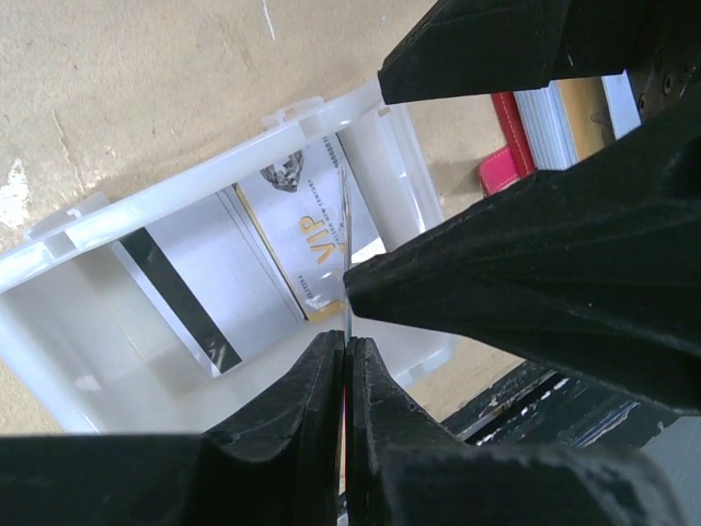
Operator: How distant is the point at x=351, y=162 from the point at x=101, y=241? Use millimeters.
Robot: Around 132 millimetres, point to point.
Operator: how far past the point at x=162, y=93 is the point at x=661, y=437, depth-wise
Use millimeters.
Robot: 170 millimetres.
Operator: Which lies at a shorter distance from the camera: the point at x=604, y=101 or the point at x=418, y=430?
Robot: The point at x=418, y=430 sits closer.
Operator: Checking: how far is the point at x=101, y=241 from my camera right now? Use millimeters.
Robot: 157 millimetres from the camera.
Operator: How much more depth does the point at x=351, y=162 have than the point at x=457, y=219? Use millimeters.
Robot: Looks like 159 millimetres.
